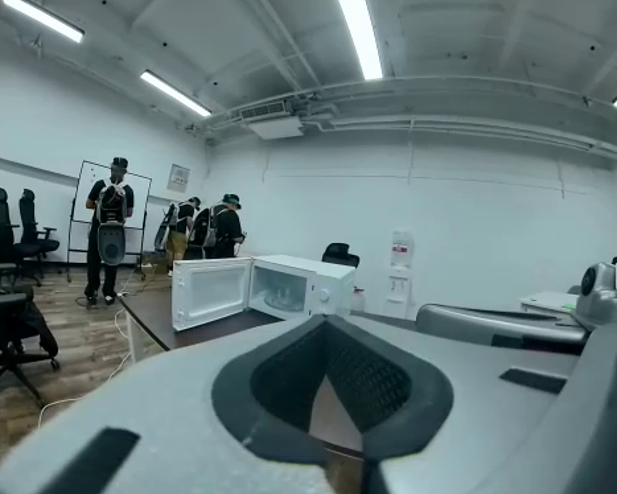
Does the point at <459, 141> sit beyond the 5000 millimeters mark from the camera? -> No.
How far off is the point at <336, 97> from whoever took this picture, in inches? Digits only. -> 96
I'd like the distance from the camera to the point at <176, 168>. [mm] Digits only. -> 3689
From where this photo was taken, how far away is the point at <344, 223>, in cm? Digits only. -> 297
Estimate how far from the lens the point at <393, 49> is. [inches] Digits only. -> 68
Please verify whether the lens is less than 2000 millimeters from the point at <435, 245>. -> No.
